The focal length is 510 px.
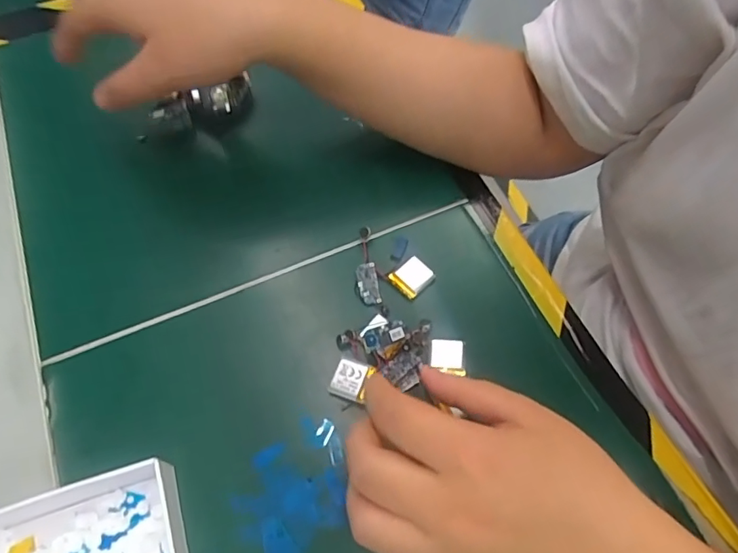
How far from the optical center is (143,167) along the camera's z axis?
0.388 metres

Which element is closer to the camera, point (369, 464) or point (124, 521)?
point (369, 464)

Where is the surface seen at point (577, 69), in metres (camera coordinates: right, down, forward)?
(0.119, -0.118, 0.290)

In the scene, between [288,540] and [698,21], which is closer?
[698,21]

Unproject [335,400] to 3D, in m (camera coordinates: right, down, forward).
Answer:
(-0.019, 0.070, 0.287)

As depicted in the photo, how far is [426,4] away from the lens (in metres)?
0.719

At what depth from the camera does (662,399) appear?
33.2cm

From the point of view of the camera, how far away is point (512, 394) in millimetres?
242

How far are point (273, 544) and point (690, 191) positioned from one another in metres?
0.269

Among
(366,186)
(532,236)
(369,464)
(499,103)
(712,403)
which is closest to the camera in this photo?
(369,464)

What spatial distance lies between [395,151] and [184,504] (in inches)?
9.96

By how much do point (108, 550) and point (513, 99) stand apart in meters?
0.345

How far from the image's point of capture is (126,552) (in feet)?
0.817

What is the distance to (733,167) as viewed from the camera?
22.3cm

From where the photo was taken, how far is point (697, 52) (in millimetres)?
233

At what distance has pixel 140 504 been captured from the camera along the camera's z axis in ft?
0.851

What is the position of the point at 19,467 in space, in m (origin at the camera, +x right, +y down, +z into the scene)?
(-0.187, 0.102, 0.272)

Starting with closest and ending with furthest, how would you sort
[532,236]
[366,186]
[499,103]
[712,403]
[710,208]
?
[710,208], [712,403], [499,103], [366,186], [532,236]

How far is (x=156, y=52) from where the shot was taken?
0.274 meters

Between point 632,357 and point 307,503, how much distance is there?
0.241m

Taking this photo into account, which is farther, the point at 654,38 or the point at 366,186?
the point at 366,186

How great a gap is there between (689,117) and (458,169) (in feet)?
0.476

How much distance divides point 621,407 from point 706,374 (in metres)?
0.049
